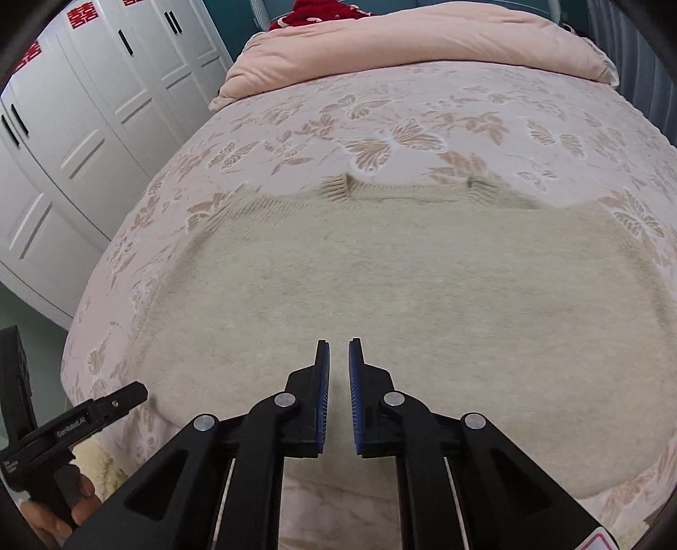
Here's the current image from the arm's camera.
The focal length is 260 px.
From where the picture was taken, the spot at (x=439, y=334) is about 170 mm away.
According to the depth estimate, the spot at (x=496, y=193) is 221 mm from the camera.
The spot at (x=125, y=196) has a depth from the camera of 893 mm.
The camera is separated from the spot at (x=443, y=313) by 177 mm.
